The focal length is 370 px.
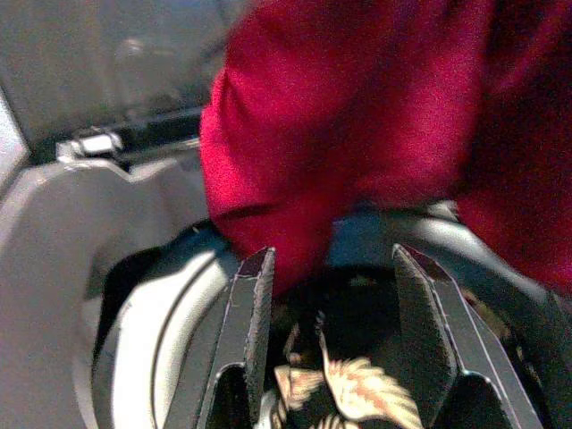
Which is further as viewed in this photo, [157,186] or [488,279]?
[488,279]

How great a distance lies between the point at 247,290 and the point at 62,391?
0.175m

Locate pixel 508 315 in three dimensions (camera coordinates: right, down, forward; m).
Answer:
(0.235, 0.108, 0.386)

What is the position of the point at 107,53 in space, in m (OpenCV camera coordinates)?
(-0.139, -0.124, 0.280)

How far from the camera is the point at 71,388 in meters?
0.204

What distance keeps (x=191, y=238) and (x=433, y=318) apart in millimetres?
319

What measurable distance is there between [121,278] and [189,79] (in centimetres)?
18.1

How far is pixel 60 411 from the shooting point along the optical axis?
0.183 metres

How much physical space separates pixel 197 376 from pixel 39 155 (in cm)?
28.3

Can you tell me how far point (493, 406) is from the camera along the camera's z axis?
62 millimetres

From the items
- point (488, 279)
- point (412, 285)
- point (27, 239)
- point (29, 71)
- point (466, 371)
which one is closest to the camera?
point (466, 371)

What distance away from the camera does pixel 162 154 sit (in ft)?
1.000

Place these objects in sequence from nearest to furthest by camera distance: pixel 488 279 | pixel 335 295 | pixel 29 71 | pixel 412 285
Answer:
pixel 412 285, pixel 29 71, pixel 488 279, pixel 335 295

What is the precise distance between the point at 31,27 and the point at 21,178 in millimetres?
106

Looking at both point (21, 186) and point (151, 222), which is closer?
point (21, 186)

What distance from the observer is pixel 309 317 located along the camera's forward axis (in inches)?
18.40

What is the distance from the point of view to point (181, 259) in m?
0.364

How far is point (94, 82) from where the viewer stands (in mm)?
286

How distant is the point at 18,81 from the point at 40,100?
17 millimetres

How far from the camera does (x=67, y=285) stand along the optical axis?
235mm

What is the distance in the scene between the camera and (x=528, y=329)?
36.7cm

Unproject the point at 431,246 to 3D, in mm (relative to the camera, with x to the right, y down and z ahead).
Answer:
(168, 38, 427)
